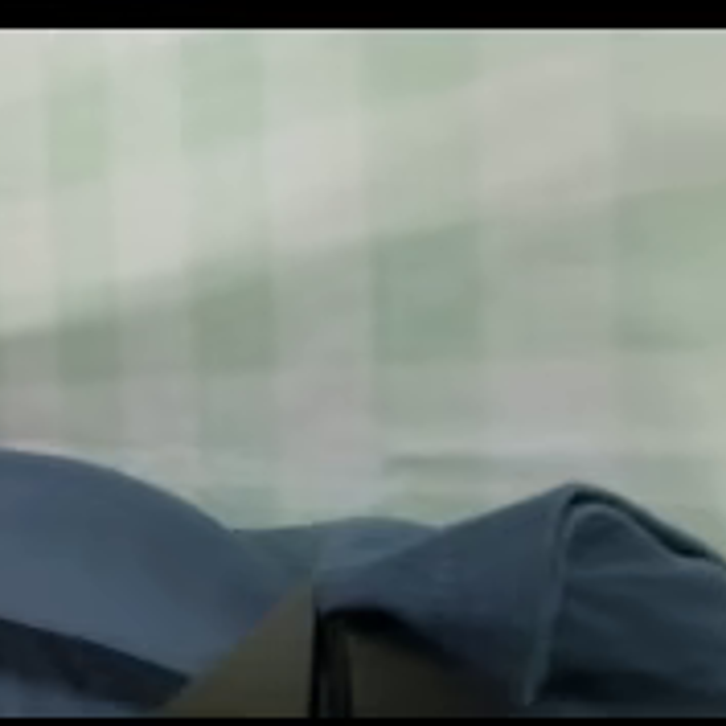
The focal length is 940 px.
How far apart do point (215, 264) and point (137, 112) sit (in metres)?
0.070

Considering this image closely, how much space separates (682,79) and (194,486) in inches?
8.18

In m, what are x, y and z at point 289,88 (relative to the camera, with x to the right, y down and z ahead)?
(-0.024, -0.089, 0.311)

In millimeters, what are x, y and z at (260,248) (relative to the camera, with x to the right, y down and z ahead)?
(-35, -39, 320)

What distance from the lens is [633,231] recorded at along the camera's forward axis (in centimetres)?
24.7

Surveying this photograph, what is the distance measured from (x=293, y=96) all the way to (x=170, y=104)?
0.058 m

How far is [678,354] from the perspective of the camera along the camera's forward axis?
241mm

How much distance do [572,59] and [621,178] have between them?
3.5 centimetres

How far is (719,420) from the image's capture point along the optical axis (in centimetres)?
23.6

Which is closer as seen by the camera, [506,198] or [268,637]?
[268,637]

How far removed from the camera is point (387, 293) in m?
0.291

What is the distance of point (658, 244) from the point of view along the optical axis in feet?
0.799

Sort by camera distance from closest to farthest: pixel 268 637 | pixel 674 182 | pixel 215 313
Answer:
pixel 268 637, pixel 674 182, pixel 215 313

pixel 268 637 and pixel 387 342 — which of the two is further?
pixel 387 342

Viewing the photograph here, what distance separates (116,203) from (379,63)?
125 mm

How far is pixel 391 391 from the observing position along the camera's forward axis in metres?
0.291

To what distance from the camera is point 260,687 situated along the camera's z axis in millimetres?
136

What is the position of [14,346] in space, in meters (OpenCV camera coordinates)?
(-0.152, -0.007, 0.403)

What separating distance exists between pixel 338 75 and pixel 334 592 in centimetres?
17.9

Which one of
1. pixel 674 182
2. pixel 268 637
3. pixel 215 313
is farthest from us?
pixel 215 313

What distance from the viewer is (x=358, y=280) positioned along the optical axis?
11.70 inches

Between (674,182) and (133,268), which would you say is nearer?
(674,182)

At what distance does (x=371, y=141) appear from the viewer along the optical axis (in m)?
0.293
